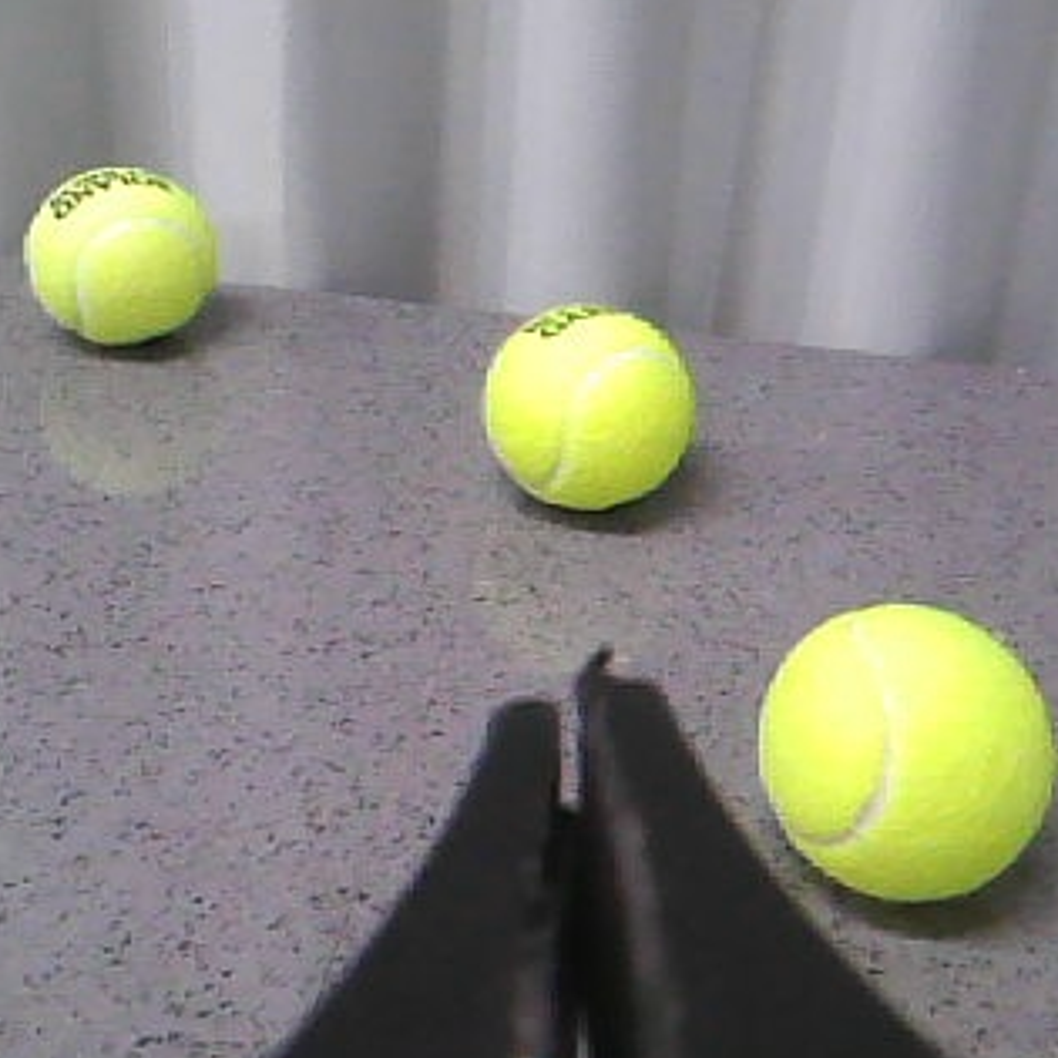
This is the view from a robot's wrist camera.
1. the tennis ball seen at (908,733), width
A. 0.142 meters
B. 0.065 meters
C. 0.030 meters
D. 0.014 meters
B
